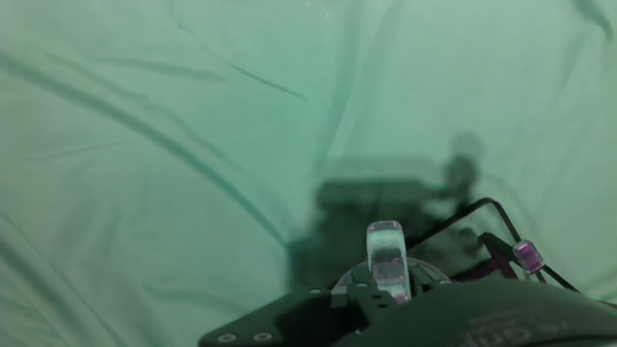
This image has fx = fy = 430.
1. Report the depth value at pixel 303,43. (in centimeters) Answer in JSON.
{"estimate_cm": 39}
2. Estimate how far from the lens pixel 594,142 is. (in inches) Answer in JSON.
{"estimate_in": 16}
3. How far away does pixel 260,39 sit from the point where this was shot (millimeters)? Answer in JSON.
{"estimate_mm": 391}
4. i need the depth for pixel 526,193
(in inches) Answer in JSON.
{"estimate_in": 16}
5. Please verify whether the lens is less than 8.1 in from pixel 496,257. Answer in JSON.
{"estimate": false}
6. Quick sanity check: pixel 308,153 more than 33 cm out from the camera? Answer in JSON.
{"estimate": true}
